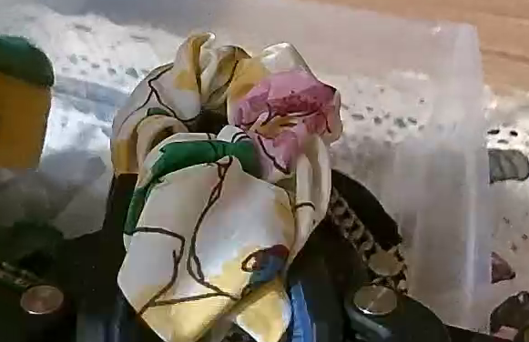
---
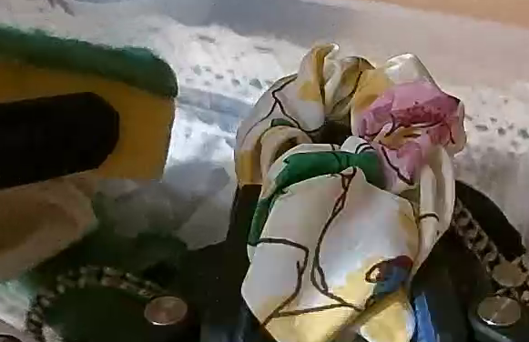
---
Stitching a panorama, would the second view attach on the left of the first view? Yes.
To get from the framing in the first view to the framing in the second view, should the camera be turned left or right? Left.
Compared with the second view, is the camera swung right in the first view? Yes.
